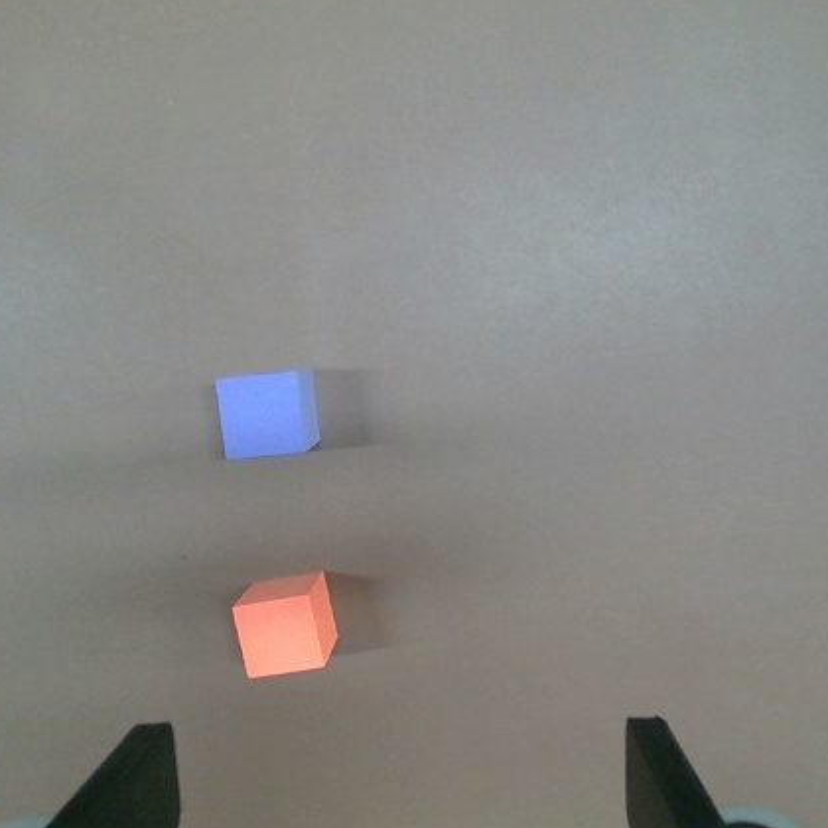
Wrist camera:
Would shoving the orange block seen at (x=282, y=618) rightward bring it closer to the middle of the picture?
A. no
B. yes
B

With y measured upward from the image's bottom edge, which of the orange block seen at (x=282, y=618) or the blue block seen at (x=265, y=407) comes first when sorting by y ascending?
A. the blue block
B. the orange block
B

If the gripper moved a little to the left in this view, would it get closer to the blue block seen at (x=265, y=407)?
A. yes
B. no
A

Discarding the one that sits higher in the picture, which of the blue block seen at (x=265, y=407) or the orange block seen at (x=282, y=618) is kept?
A. the blue block
B. the orange block
B

